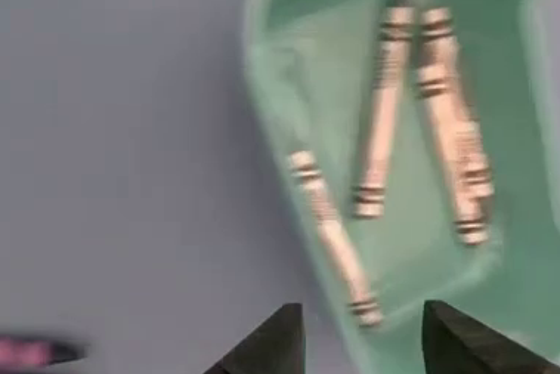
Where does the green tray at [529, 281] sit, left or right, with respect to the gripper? right
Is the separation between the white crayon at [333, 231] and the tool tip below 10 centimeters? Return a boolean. true
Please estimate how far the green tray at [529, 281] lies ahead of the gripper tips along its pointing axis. 93 millimeters
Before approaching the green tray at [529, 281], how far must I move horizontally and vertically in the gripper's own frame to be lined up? 80 millimeters right, 29 millimeters down
